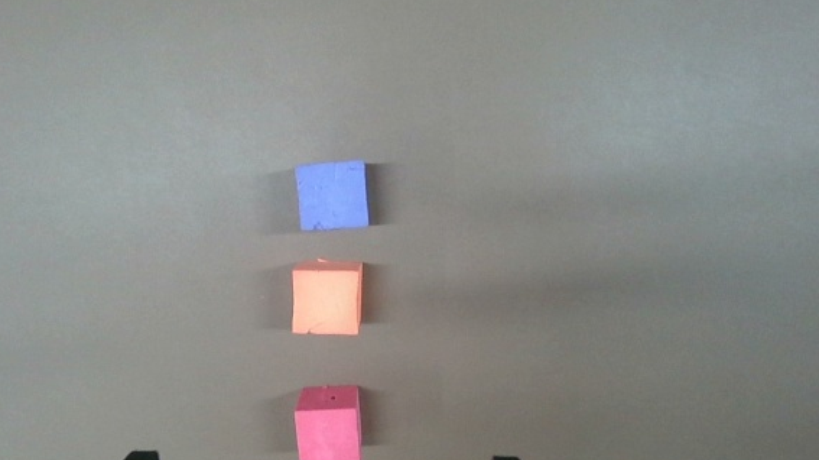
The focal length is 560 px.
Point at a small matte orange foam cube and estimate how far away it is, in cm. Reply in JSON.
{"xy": [325, 285], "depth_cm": 52.3}
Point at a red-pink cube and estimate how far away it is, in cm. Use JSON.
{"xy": [325, 408], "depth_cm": 54.2}
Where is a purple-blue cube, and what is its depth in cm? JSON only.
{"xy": [332, 187], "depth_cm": 50.2}
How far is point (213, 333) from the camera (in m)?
0.589
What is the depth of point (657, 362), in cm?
58.3
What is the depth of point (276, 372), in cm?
59.5
